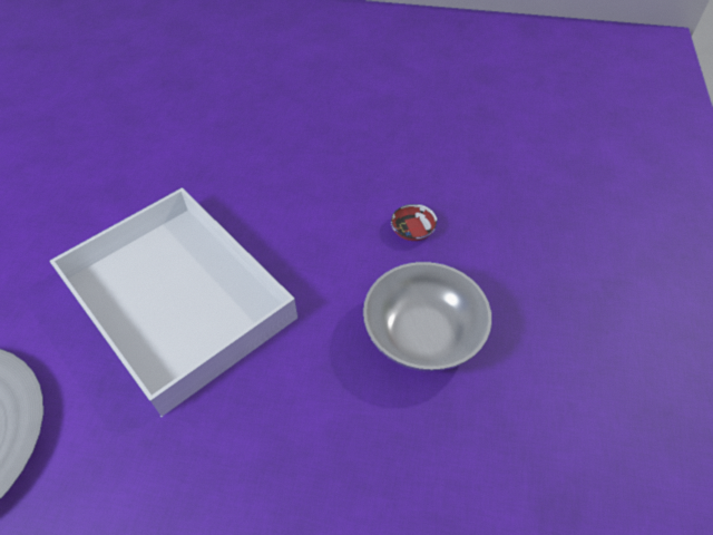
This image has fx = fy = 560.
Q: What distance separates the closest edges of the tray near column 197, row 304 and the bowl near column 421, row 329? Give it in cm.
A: around 7.3 centimeters
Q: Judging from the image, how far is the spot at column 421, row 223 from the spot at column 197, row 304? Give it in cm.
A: around 28.1 centimeters
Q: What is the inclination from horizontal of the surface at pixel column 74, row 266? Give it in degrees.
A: around 89 deg
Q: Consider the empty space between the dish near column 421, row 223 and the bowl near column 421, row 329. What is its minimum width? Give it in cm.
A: around 5.8 centimeters
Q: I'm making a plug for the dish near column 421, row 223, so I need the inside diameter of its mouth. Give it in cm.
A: around 5.2 centimeters
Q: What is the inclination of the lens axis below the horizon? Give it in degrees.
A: around 52 deg
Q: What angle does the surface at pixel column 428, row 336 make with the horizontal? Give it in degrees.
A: around 0 deg
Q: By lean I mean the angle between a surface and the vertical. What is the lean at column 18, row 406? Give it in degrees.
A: around 74 deg
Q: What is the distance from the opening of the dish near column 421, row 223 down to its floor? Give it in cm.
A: around 1.4 centimeters
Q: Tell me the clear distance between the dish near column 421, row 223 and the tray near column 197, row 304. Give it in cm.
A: around 15.6 centimeters
